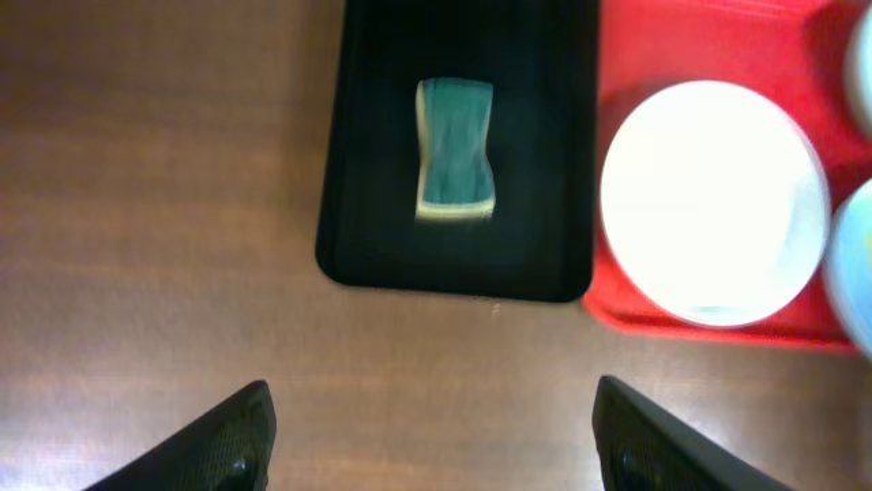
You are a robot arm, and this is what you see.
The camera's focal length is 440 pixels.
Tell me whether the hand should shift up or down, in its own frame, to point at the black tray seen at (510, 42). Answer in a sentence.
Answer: In the tool frame, pointing straight at the black tray seen at (510, 42) requires the gripper to move up.
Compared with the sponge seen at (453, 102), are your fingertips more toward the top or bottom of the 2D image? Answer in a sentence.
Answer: The fingertips are nearer the bottom of the 2D image than the sponge seen at (453, 102).
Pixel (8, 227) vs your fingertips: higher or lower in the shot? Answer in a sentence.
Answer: Pixel (8, 227) is higher in the shot.
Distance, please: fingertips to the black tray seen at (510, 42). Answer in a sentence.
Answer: Measured at the fingertips, my distance to the black tray seen at (510, 42) is 33.1 centimeters.
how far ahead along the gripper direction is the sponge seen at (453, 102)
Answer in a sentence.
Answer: The axial distance from the jaws to the sponge seen at (453, 102) is 25.3 centimeters.
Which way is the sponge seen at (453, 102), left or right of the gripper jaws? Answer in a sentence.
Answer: Relative to the end effector, the sponge seen at (453, 102) falls on the right.
